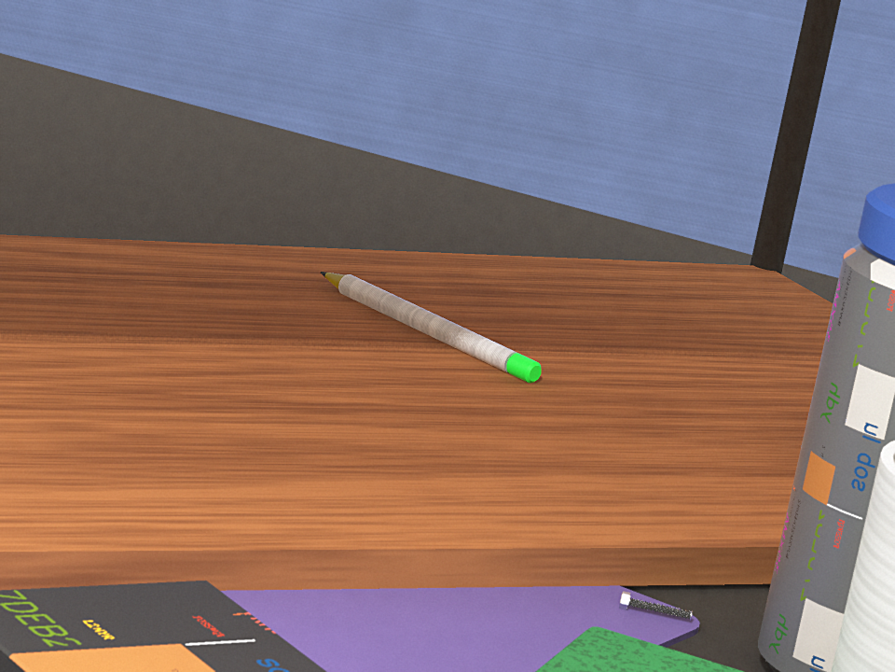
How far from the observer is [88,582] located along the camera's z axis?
1029 mm

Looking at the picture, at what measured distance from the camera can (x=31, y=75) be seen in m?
1.638

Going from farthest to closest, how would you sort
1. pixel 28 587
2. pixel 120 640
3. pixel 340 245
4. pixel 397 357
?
pixel 340 245 → pixel 397 357 → pixel 28 587 → pixel 120 640

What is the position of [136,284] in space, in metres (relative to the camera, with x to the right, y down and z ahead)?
(-0.108, -0.018, 1.293)

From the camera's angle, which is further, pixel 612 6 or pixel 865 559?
pixel 612 6

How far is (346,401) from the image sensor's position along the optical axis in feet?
3.955

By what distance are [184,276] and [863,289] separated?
35.1cm

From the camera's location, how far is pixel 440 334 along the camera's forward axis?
129.1cm

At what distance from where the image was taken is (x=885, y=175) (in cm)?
358.3

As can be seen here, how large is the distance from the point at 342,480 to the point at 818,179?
2.500 meters

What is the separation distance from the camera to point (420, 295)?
134.9 cm

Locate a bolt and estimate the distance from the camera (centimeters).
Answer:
(652, 607), 109.8 centimeters

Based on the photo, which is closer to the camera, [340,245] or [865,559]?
[865,559]

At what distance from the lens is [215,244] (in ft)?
4.477

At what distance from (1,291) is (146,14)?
2.367 meters

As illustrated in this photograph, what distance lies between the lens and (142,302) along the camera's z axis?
4.173 ft

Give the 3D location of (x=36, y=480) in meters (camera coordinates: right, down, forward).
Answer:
(-0.118, 0.042, 1.075)

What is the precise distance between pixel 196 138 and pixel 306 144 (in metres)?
0.054
